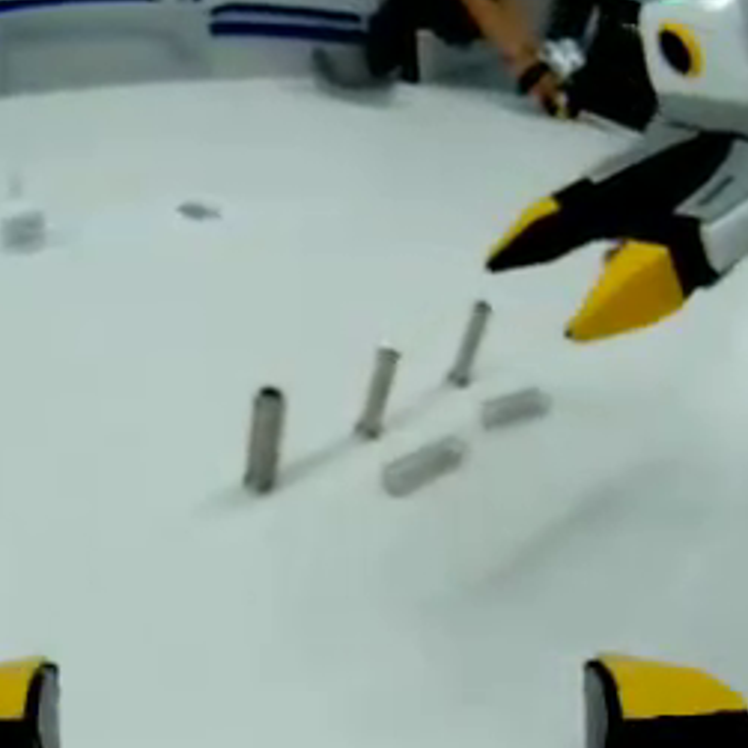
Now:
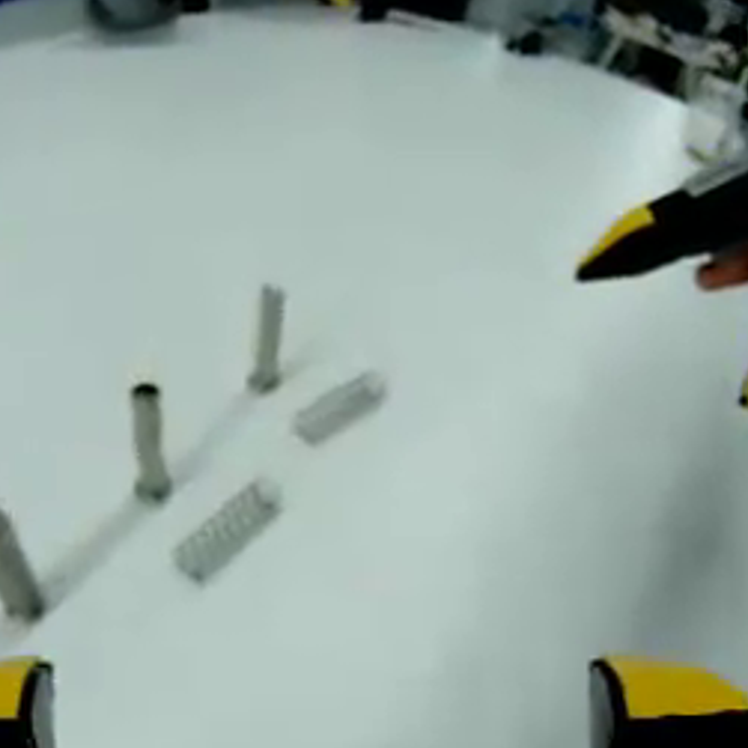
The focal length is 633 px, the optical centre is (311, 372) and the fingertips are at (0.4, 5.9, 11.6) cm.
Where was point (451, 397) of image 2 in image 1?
[601, 423]
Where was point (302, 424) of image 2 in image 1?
[485, 412]
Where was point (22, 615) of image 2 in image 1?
[255, 487]
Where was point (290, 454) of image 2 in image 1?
[474, 430]
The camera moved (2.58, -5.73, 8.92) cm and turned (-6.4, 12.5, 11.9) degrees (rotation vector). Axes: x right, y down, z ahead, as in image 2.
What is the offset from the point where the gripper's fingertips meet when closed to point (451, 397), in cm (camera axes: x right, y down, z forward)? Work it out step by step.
Same point in image 1: (601, 423)
Lens distortion: large, but it mostly cancels out here
Without the rotation = (601, 423) rotated by (6.4, -12.5, -11.9) degrees = (445, 308)
Disparity in y = 308 - 397 = -89 px
Pixels from centre = 308 - 372 = -64 px
Depth = (focal length * move down - pixels from centre * move ahead) / disparity = (633 * (-5.73) - (-64) * 8.92) / (-89) = (-3627.09 - (-570.88)) / (-89) = -3056.21 / (-89) = 34.3 cm
Right of the camera: about 7.8 cm
Down from the camera: about 1.4 cm
From the fingertips = (right, down, depth) - fingertips = (7.8, 1.4, 34.3) - (0.4, 5.9, 11.6) = (7.4, -4.5, 22.7) cm
Would the fingertips close on that exact spot? no
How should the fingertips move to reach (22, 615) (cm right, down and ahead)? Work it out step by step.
Same point in image 1: (255, 487)
Lens distortion: too large to triangulate
Depth: about 20.6 cm
Right of the camera: about -10.8 cm
Down from the camera: about 9.1 cm
From the fingertips = (right, down, depth) - fingertips = (-10.8, 9.1, 20.6) - (0.4, 5.9, 11.6) = (-11.2, 3.2, 9.0) cm
Would the fingertips close on that exact spot? no
